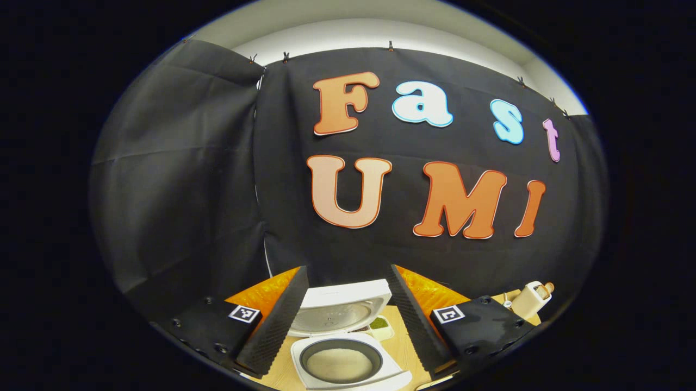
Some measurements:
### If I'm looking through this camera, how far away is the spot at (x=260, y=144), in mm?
598 mm

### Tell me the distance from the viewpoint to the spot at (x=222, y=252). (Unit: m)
0.507 m

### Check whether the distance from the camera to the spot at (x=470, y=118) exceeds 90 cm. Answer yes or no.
no

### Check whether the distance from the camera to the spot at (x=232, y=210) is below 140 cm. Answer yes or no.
yes

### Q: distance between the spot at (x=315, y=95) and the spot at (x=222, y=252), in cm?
76.1 cm

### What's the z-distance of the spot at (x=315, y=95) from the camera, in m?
0.533 m

